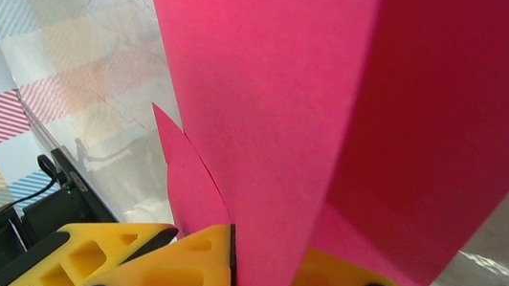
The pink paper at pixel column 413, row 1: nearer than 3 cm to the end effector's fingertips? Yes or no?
no
